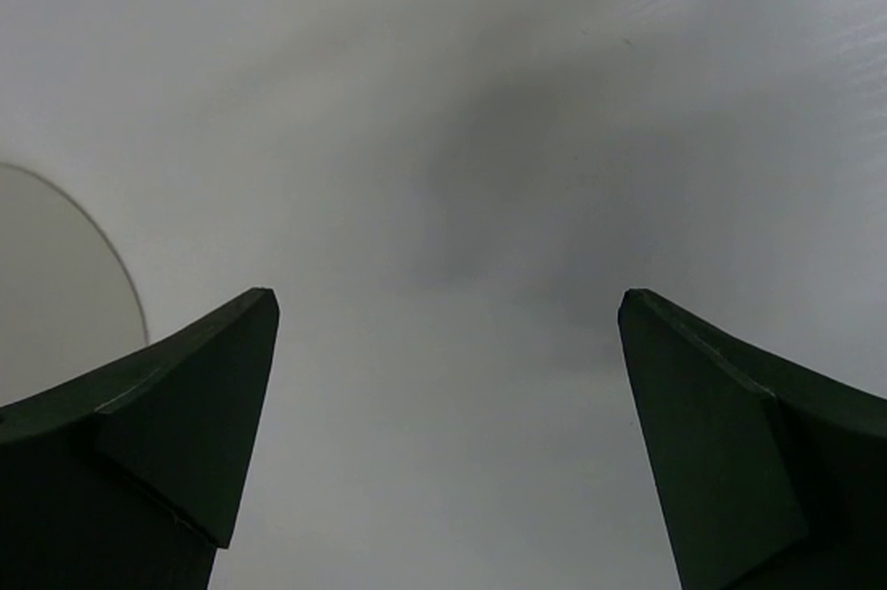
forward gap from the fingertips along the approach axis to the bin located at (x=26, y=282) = 8.2 centimeters.
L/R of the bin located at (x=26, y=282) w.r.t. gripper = Left.
